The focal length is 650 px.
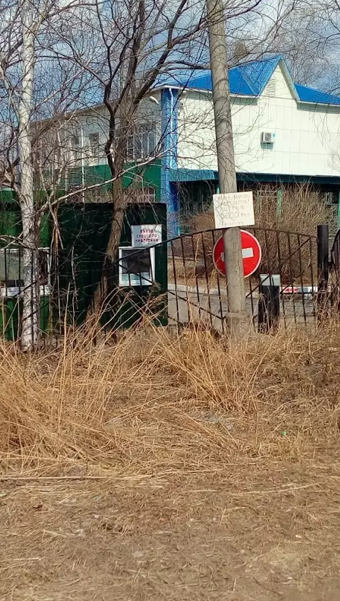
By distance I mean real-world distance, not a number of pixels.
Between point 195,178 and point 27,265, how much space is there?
1228cm

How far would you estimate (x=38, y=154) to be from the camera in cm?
686

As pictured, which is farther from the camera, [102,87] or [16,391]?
[102,87]

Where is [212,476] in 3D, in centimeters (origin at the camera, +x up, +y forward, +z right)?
(-112, 414, 27)

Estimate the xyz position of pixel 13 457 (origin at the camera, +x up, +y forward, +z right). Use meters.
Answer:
(-1.05, 4.39, -1.05)

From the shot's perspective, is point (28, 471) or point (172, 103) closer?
point (28, 471)

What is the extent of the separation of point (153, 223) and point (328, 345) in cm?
329

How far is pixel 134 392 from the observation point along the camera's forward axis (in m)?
5.35

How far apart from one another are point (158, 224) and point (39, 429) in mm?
4394

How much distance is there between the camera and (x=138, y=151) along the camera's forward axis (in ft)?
25.4

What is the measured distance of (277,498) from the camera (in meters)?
3.81

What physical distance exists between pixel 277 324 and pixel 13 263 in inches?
123

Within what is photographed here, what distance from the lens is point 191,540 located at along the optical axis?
340cm

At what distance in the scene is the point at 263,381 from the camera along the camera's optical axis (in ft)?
18.2

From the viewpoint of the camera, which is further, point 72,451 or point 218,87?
point 218,87

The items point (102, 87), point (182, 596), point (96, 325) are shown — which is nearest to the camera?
point (182, 596)

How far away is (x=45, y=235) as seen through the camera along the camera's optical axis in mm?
7861

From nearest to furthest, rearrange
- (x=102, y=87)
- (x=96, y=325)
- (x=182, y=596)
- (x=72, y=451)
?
(x=182, y=596)
(x=72, y=451)
(x=96, y=325)
(x=102, y=87)

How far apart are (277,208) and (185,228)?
3095mm

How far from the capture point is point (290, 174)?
27482mm

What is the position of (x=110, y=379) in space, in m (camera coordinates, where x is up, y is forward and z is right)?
(-0.65, 5.37, -0.49)

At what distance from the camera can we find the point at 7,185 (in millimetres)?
6999

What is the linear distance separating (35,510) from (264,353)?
8.94 feet
